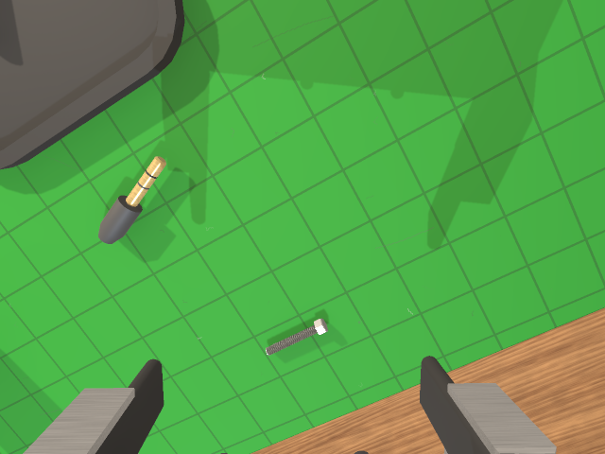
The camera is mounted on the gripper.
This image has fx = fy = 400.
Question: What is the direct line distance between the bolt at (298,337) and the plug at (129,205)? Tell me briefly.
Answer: As the crow flies, the bolt at (298,337) to the plug at (129,205) is 0.115 m.

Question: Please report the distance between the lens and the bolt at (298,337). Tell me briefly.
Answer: In camera coordinates, the bolt at (298,337) has a depth of 0.225 m.

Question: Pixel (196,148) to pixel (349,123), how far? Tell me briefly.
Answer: In the real scene, pixel (196,148) and pixel (349,123) are separated by 0.079 m, point to point.

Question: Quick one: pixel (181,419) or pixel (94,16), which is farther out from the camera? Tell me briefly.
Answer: Checking pixel (94,16) against pixel (181,419), the farther from the camera turns out to be pixel (181,419).

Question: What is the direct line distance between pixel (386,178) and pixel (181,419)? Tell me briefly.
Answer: Between pixel (386,178) and pixel (181,419), the distance is 0.195 m.

